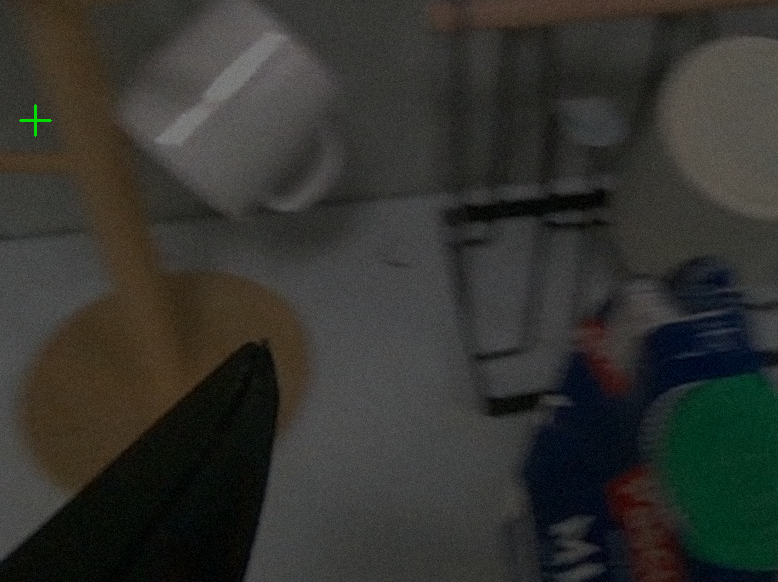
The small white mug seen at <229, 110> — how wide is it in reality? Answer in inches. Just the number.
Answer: 3.7
